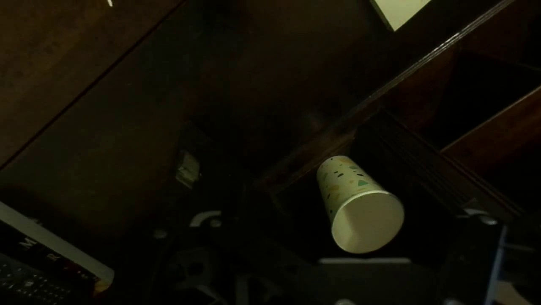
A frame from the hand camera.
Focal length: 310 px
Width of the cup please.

My estimate is 7.6 cm.

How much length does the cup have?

Estimated 11.9 cm.

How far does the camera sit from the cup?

Maybe 34.6 cm.

